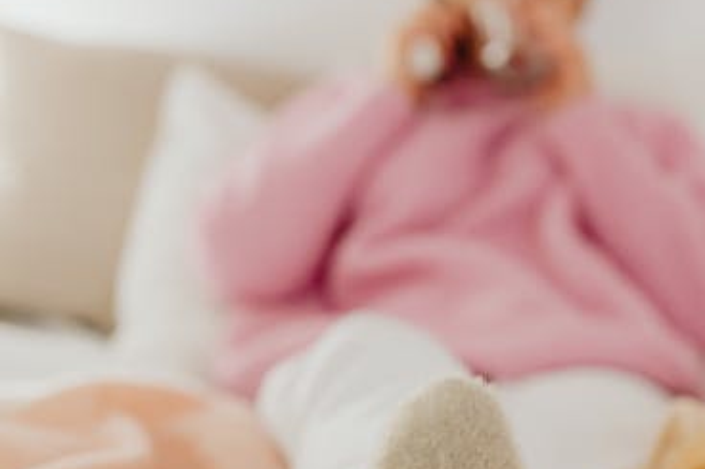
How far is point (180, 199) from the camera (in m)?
1.174
